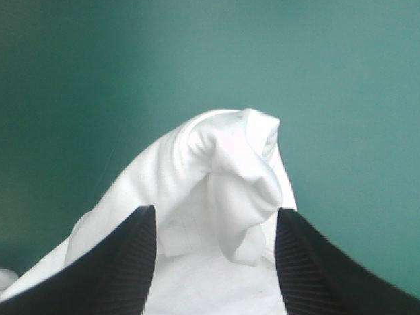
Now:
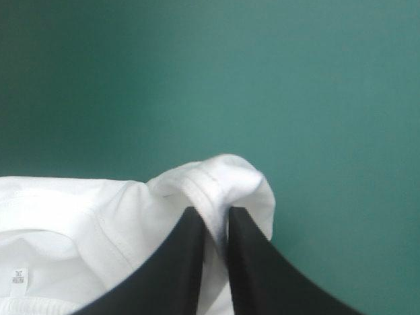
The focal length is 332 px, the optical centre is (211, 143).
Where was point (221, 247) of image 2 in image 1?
moved
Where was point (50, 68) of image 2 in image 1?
out of view
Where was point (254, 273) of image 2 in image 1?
on the gripper
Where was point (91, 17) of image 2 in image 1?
out of view
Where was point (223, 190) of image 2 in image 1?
moved
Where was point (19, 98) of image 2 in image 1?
out of view
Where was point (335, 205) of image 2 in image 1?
[382, 32]
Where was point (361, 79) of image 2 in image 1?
out of view
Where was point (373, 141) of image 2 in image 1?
out of view
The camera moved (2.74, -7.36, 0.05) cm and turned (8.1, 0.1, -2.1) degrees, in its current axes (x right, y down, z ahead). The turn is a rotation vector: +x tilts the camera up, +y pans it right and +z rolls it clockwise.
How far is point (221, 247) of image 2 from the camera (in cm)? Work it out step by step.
In image 1: it moved, so can't triangulate
Estimated depth ≈ 10.9 cm
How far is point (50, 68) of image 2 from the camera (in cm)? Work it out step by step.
In image 1: out of view, so can't triangulate
Estimated depth ≈ 23.5 cm
